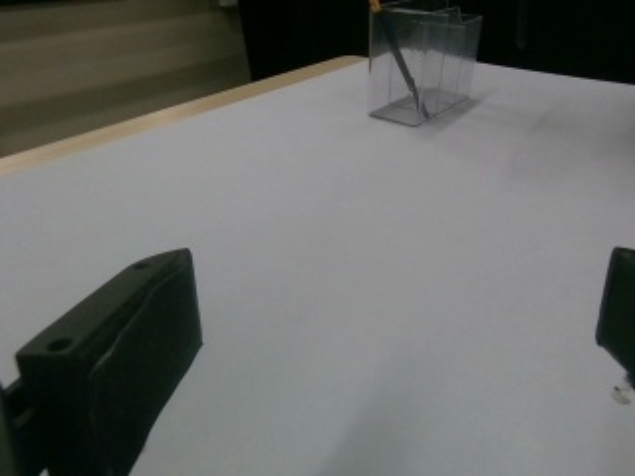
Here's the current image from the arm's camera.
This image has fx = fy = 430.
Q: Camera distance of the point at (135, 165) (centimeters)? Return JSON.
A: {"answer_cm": 35.6}
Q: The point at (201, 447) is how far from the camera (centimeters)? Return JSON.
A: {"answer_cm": 15.9}
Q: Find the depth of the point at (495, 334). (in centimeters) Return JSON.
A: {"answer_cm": 19.5}
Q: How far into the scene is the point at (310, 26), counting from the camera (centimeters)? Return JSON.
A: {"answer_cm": 122.5}
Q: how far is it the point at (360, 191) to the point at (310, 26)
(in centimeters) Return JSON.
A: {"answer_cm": 107.5}
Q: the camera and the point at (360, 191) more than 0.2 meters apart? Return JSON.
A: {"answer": true}
